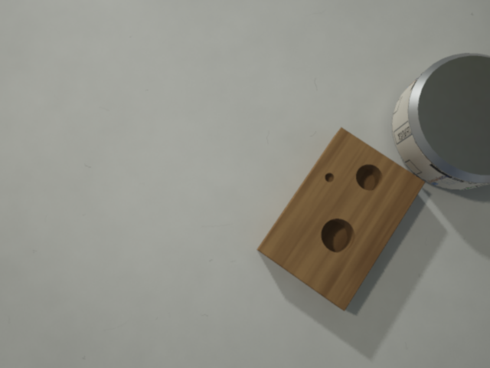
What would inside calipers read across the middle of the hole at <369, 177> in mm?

17 millimeters

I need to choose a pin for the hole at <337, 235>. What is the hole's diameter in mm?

21 millimeters

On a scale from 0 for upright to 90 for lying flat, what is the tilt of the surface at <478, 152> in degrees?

90 deg

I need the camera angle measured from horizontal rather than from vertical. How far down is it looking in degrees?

80 deg

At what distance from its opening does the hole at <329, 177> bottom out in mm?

5 millimeters

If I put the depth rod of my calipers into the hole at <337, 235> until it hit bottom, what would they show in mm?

18 millimeters

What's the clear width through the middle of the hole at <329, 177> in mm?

6 millimeters

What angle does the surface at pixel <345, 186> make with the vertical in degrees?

90 deg

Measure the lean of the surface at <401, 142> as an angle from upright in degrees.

0 deg

